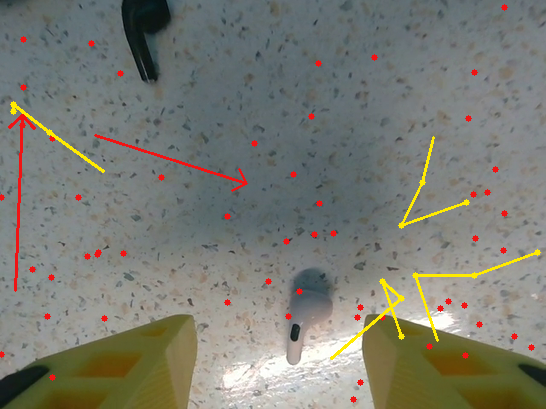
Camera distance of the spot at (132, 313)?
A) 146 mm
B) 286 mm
A) 146 mm
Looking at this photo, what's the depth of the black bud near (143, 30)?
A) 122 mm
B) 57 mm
A) 122 mm
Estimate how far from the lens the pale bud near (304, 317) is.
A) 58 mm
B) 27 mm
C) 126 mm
C) 126 mm
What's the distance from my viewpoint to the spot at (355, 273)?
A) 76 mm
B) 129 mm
B) 129 mm
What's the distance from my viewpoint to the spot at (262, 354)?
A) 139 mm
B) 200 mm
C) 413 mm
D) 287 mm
A) 139 mm
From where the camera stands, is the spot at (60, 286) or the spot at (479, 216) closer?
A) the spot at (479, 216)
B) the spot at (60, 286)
A) the spot at (479, 216)
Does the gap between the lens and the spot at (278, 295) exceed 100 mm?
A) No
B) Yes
B) Yes
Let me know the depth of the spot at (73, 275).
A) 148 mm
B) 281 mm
A) 148 mm
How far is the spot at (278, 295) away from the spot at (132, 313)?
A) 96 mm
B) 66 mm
B) 66 mm
